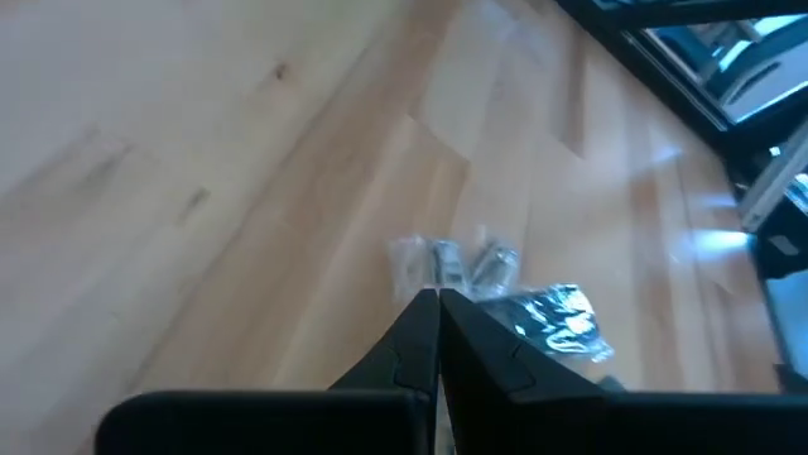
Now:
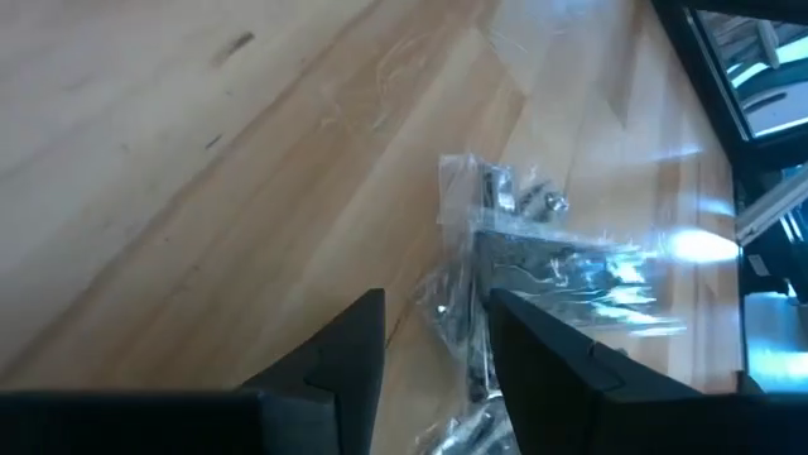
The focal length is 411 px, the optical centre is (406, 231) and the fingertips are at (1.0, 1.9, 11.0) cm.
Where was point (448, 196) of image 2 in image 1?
[399, 276]
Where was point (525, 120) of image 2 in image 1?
[472, 184]
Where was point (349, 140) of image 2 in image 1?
[302, 251]
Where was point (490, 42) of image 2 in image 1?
[425, 125]
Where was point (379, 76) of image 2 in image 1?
[322, 188]
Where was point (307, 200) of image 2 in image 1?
[271, 311]
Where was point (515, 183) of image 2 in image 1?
[465, 248]
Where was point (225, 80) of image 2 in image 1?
[188, 233]
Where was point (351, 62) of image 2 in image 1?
[295, 184]
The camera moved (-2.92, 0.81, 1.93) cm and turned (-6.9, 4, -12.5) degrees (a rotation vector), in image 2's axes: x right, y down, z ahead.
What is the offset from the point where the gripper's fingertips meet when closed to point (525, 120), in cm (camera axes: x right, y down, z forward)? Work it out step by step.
Same point in image 1: (472, 184)
Lens distortion: small
With the camera's turn undone = (472, 184) rotated by (6.9, -4, 12.5) degrees = (458, 147)
Parallax in x = 458 - 525 = -67 px
Pixels from centre = 458 - 406 = 52 px
Depth = (focal length * move right - pixels from centre * move ahead) / parallax = (411 * (-2.92) - 52 * 1.93) / (-67) = (-1200.12 - 100.36) / (-67) = -1300.48 / (-67) = 19.4 cm
Right of the camera = (x - centre x) * depth / focal length = (525 - 406) * 19.4 / 411 = 5.6 cm
Down from the camera = (y - centre y) * depth / focal length = (120 - 231) * 19.4 / 411 = -5.2 cm
From the fingertips = (right, down, depth) - fingertips = (5.6, -5.2, 19.4) - (1.0, 1.9, 11.0) = (4.6, -7.1, 8.4) cm
Between the fingers? no
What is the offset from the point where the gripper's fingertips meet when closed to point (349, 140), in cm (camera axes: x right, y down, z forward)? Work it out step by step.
Same point in image 1: (302, 251)
Lens distortion: small
With the camera's turn undone = (302, 251) rotated by (6.9, -4, 12.5) degrees = (274, 175)
Parallax in x = 274 - 349 = -75 px
Pixels from centre = 274 - 406 = -132 px
Depth = (focal length * move right - pixels from centre * move ahead) / parallax = (411 * (-2.92) - (-132) * 1.93) / (-75) = (-1200.12 - (-254.76)) / (-75) = -945.36 / (-75) = 12.6 cm
Right of the camera = (x - centre x) * depth / focal length = (349 - 406) * 12.6 / 411 = -1.7 cm
Down from the camera = (y - centre y) * depth / focal length = (140 - 231) * 12.6 / 411 = -2.8 cm
From the fingertips = (right, down, depth) - fingertips = (-1.7, -2.8, 12.6) - (1.0, 1.9, 11.0) = (-2.7, -4.7, 1.6) cm
Between the fingers? no
